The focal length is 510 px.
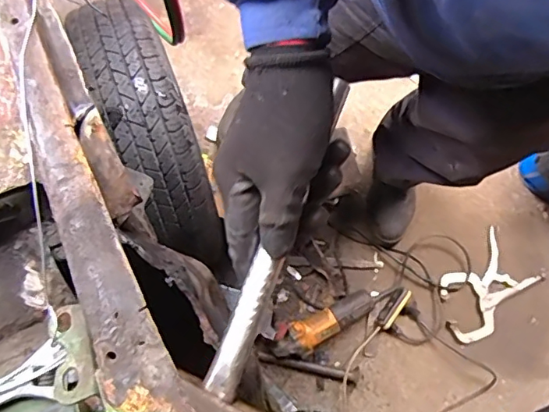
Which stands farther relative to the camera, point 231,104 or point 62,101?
point 231,104

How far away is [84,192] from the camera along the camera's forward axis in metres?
0.330

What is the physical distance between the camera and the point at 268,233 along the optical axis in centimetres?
37.0

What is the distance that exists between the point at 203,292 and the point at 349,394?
0.930 m

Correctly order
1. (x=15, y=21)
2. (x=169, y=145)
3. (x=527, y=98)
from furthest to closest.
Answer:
1. (x=169, y=145)
2. (x=527, y=98)
3. (x=15, y=21)

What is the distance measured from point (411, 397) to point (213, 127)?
824 millimetres

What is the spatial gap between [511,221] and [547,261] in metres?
0.127

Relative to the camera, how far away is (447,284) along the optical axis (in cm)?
132.4

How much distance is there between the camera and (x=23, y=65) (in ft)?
1.115

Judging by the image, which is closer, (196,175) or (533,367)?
(196,175)

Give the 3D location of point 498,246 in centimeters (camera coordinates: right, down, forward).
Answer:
(55.9, 9.4, 134.1)

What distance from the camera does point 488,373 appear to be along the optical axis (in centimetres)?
129.8

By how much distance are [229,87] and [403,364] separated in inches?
32.79

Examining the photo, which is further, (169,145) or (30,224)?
(169,145)

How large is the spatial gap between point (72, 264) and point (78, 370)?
8.4 centimetres

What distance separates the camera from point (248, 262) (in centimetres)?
39.7

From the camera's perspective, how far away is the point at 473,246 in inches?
52.76

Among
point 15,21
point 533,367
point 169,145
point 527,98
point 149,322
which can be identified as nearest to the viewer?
point 149,322

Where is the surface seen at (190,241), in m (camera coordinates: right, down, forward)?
(-0.138, 0.053, 0.821)

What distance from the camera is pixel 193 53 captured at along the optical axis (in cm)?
137.0

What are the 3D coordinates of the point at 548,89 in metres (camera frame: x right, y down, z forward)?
(0.280, -0.123, 0.532)

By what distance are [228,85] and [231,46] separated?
123 mm

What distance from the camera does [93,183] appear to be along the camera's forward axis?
33.2cm
